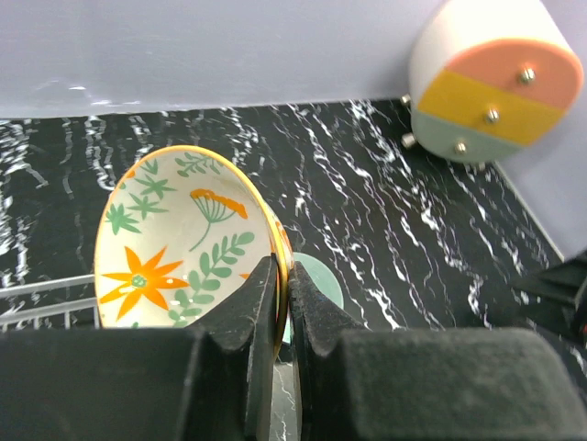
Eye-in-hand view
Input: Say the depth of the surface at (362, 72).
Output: 680 millimeters
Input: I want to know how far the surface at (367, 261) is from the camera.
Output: 534 millimeters
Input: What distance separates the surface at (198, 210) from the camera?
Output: 192 millimeters
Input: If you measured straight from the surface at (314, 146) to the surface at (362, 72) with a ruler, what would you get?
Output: 187 millimeters
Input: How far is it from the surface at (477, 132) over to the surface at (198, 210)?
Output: 582 millimeters
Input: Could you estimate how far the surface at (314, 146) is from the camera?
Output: 630 millimeters
